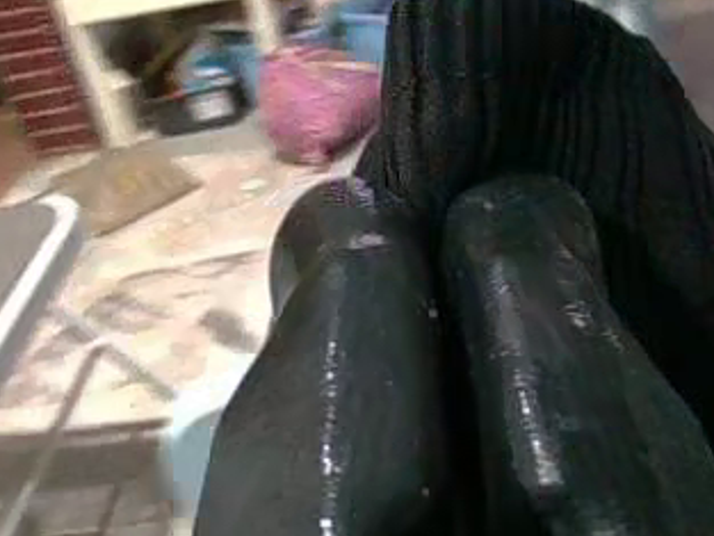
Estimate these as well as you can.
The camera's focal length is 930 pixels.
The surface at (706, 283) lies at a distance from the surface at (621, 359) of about 5 centimetres.
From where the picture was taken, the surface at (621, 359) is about 7 centimetres away.
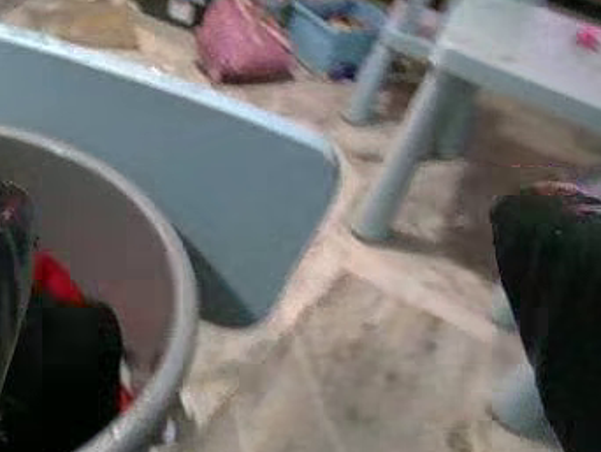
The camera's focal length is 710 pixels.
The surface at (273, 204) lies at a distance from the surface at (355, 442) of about 69 centimetres.
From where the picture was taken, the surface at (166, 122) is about 52 centimetres away.
